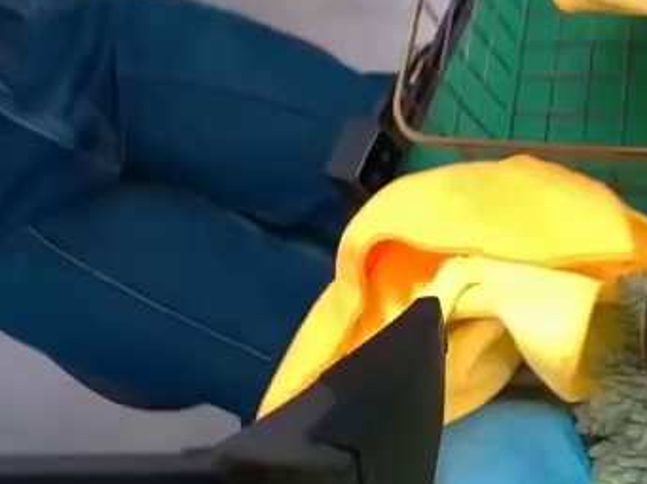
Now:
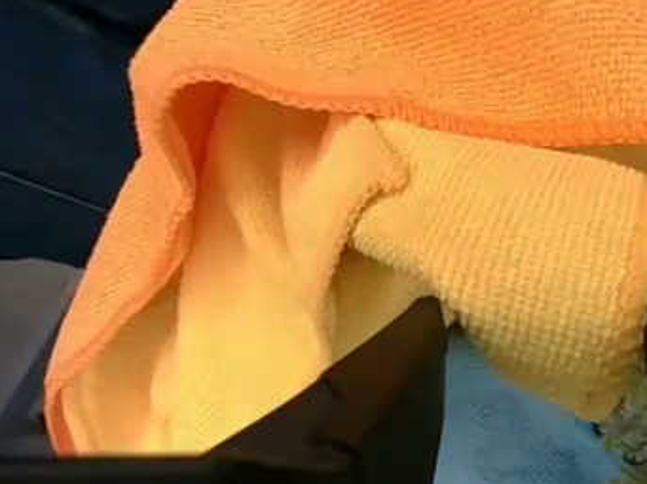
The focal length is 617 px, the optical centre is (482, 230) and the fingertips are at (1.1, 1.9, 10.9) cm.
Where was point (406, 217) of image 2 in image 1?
[482, 295]
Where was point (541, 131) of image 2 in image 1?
[543, 261]
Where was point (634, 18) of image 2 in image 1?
[584, 208]
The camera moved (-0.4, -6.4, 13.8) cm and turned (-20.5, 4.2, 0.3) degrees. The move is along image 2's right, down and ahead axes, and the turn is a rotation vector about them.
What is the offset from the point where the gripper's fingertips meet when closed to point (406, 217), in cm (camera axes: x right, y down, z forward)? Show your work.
Match in image 1: (482, 295)
Lens distortion: small
Corrected for the turn = (482, 295) rotated by (20.5, -4.2, -0.3) degrees = (435, 70)
Shift in y = 70 - 217 = -147 px
Pixels from centre = 70 - 230 = -160 px
Depth = (focal length · move down - pixels from centre · move ahead) / shift = (617 · (-6.4) - (-160) · 13.8) / (-147) = (-3948.8 - (-2208)) / (-147) = -1740.8 / (-147) = 11.8 cm
Right of the camera = (x - centre x) · depth / focal length = (406 - 482) · 11.8 / 617 = -1.5 cm
Down from the camera = (y - centre y) · depth / focal length = (217 - 230) · 11.8 / 617 = -0.2 cm
Offset = (right, down, depth) - fingertips = (-1.5, -0.2, 11.8) - (1.1, 1.9, 10.9) = (-2.6, -2.1, 0.9) cm
Would closing now pinch that exact spot? no
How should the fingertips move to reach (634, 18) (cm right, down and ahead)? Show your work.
Match in image 1: (584, 208)
Lens distortion: small
Corrected for the turn = (584, 208) rotated by (20.5, -4.2, -0.3) degrees = (543, -25)
Shift in x = 543 - 634 = -91 px
Pixels from centre = 543 - 482 = 61 px
Depth = (focal length · move right - pixels from centre · move ahead) / shift = (617 · (-0.4) - 61 · 13.8) / (-91) = (-246.8 - 841.8) / (-91) = -1088.6 / (-91) = 12.0 cm
Right of the camera = (x - centre x) · depth / focal length = (634 - 482) · 12.0 / 617 = 3.0 cm
Down from the camera = (y - centre y) · depth / focal length = (18 - 230) · 12.0 / 617 = -4.1 cm
Offset = (right, down, depth) - fingertips = (3.0, -4.1, 12.0) - (1.1, 1.9, 10.9) = (1.9, -6.0, 1.1) cm
Would closing now pinch that exact spot? no
